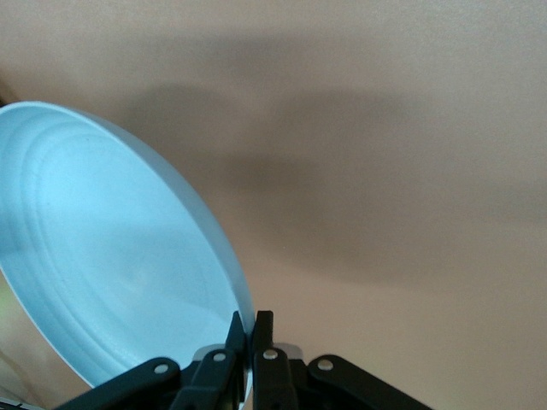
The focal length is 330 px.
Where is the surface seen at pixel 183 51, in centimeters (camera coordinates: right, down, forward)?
(-8.7, -14.5, 30.8)

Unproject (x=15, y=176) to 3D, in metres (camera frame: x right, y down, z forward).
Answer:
(-0.147, -0.017, 0.185)

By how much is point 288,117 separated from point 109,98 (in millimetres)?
194

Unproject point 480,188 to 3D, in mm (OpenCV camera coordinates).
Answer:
(189, -17, 302)

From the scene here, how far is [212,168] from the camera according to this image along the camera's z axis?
14.20 inches

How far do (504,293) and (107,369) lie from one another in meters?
0.380

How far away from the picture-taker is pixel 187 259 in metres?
0.175

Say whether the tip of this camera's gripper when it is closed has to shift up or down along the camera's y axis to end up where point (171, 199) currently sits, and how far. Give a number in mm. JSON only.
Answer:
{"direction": "up", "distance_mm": 63}

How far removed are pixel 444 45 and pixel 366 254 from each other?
21.3 centimetres

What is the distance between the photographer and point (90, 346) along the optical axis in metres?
0.223

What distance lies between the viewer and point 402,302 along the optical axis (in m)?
0.385

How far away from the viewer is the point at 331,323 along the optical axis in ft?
1.403

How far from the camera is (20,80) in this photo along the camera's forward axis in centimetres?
36.3

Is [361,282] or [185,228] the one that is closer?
[185,228]

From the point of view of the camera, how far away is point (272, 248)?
393 millimetres

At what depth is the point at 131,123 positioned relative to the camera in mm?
357

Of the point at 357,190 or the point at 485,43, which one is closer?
the point at 485,43

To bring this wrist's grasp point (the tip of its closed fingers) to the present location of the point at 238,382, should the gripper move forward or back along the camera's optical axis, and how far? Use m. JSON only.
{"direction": "back", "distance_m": 0.041}

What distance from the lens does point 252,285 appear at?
42.7 cm

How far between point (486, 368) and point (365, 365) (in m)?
0.146

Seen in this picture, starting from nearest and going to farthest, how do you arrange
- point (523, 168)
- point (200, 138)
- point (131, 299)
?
point (131, 299), point (523, 168), point (200, 138)

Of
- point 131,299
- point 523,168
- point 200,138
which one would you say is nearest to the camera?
point 131,299

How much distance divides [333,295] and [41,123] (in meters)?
0.342

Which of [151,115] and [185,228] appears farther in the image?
[151,115]

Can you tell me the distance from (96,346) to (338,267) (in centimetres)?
25.3

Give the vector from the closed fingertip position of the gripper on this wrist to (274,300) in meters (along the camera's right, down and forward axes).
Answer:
(0.010, 0.063, 0.267)

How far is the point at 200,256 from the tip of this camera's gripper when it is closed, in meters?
0.044
